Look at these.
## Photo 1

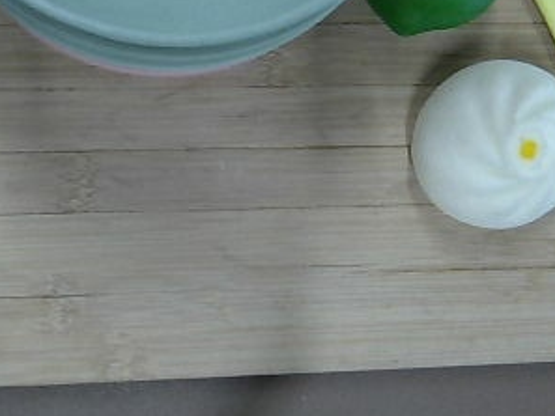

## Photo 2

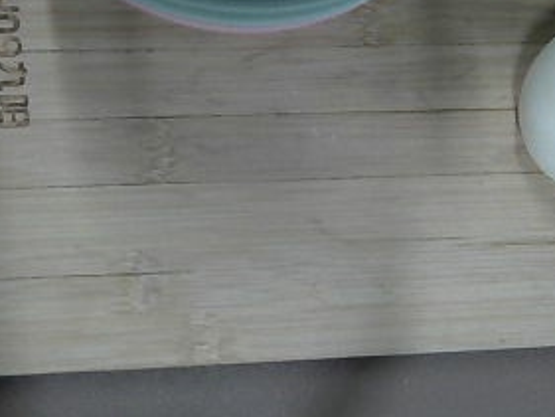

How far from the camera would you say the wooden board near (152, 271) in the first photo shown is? 12.5 inches
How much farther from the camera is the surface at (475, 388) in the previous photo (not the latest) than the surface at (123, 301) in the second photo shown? 1.9 inches
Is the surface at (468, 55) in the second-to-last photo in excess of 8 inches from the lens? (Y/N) Y
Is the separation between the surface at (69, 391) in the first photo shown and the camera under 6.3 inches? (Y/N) N
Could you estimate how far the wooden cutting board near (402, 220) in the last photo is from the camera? 12.5 inches
